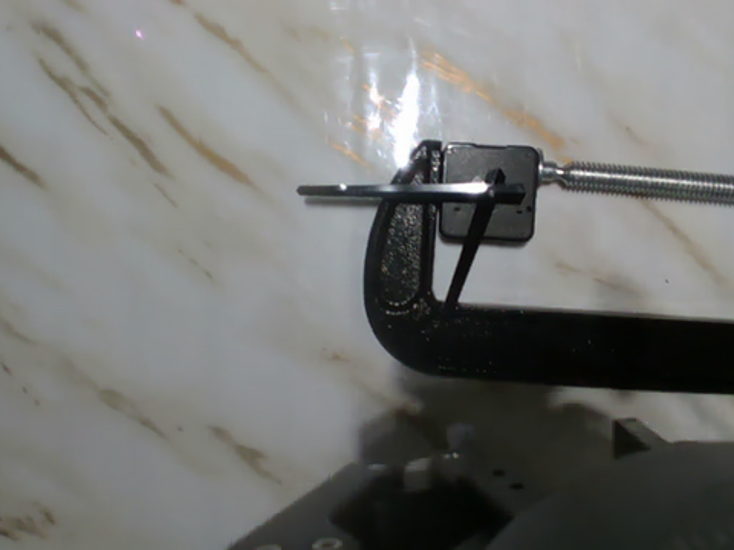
Prompt: How far is point (136, 191) from point (702, 387)?
A: 21 inches B: 14 inches
Response: B: 14 inches

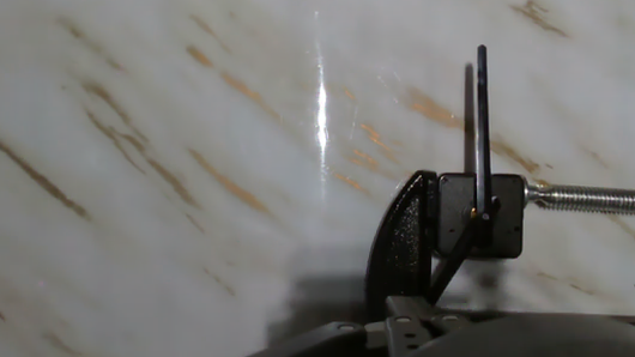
Prompt: How far is point (113, 225) from point (482, 89)?
A: 11 inches B: 32 inches C: 57 inches D: 18 inches
Response: A: 11 inches

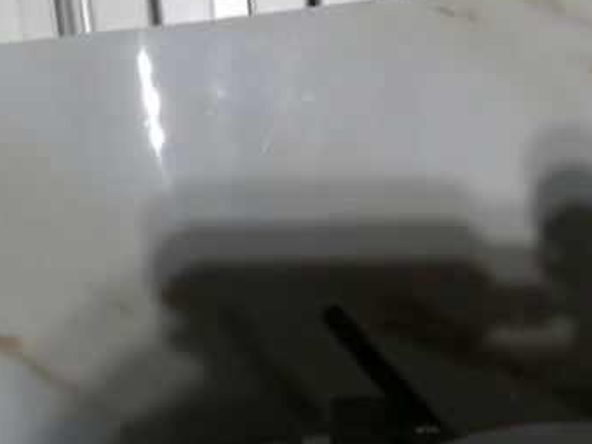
Prompt: How far is point (126, 89) from point (439, 11)?
A: 3 inches B: 4 inches
Response: B: 4 inches

